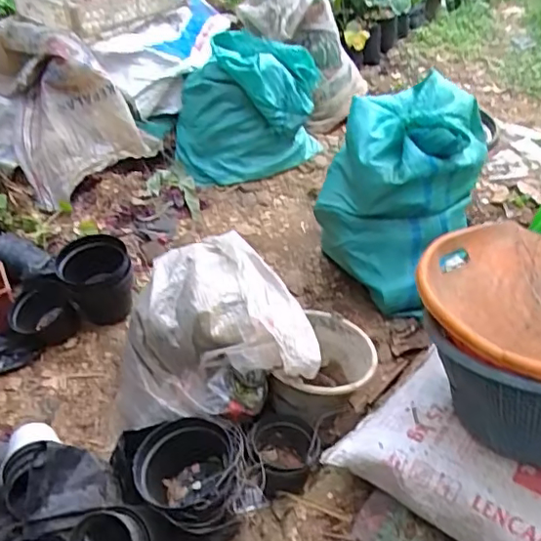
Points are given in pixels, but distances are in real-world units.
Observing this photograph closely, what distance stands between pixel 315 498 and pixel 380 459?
0.557 feet

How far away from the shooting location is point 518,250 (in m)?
1.040

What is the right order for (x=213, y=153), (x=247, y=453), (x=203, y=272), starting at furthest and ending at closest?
(x=213, y=153) > (x=203, y=272) > (x=247, y=453)

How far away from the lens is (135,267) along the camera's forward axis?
1.623 m

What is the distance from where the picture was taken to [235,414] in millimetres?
1092

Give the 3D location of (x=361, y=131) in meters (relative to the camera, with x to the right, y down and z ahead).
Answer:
(0.217, -0.331, 1.322)

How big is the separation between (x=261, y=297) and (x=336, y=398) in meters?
0.254

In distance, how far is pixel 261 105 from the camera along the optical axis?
5.962 ft

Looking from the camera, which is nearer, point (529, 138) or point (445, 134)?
point (445, 134)

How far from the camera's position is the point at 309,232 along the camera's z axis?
67.11 inches

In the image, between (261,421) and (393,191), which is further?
(393,191)

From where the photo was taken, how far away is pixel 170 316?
1167mm

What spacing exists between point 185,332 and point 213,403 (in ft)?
0.517

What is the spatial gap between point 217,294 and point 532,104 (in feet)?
5.911

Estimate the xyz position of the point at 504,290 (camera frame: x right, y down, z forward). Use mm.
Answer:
(419, 36, 995)

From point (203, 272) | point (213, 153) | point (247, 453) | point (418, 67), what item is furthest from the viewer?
point (418, 67)

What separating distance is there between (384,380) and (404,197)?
43.0cm

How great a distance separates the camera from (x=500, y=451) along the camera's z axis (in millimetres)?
873

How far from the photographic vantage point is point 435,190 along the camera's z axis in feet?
4.318

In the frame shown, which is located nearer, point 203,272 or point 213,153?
point 203,272

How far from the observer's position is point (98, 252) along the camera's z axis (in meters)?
1.418

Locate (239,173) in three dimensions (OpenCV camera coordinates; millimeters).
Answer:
(-106, -335, 1919)

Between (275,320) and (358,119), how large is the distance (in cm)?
55.2
